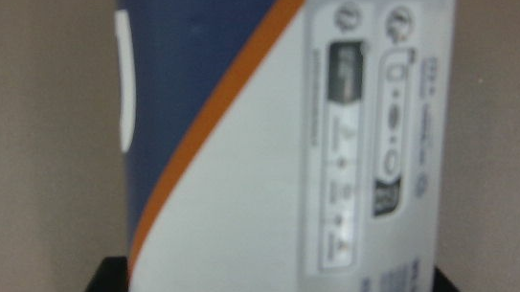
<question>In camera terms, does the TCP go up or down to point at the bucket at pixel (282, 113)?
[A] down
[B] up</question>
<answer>B</answer>
